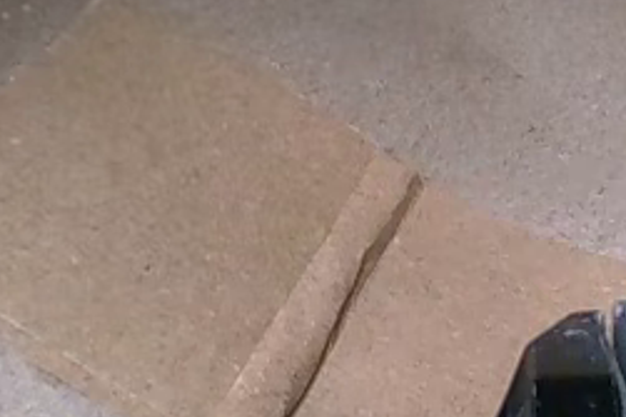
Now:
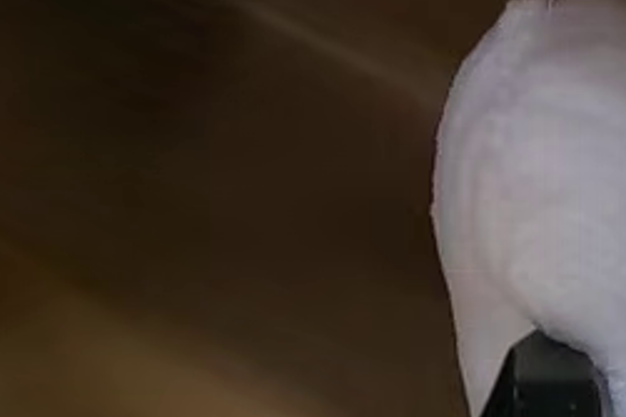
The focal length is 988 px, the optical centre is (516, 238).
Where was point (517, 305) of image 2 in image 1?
moved
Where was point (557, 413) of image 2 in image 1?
on the gripper
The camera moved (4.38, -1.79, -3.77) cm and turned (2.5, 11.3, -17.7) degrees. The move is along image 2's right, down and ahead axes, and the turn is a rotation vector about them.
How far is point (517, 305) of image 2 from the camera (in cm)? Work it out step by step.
In image 1: it moved, so can't triangulate
Depth by eye: about 9.0 cm
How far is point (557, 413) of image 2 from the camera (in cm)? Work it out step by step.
In image 1: it moves with the camera, so can't triangulate
Depth by eye: about 7.5 cm
